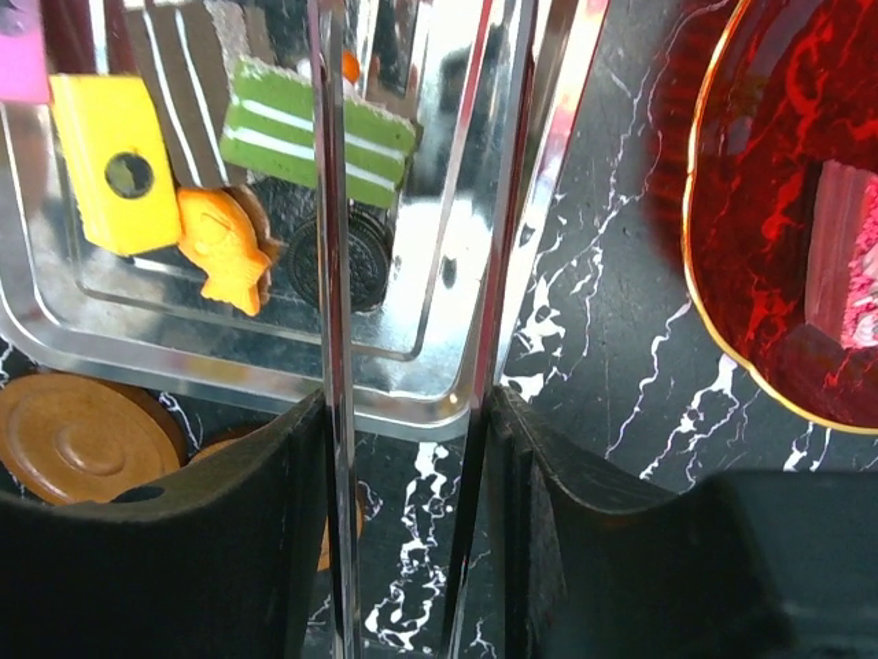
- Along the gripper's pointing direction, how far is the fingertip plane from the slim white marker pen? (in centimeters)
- I can't answer that: there isn't a slim white marker pen in the photo.
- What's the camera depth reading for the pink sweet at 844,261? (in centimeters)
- Roughly 21.0 cm.
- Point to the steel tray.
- 453,398
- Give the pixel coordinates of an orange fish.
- 227,254
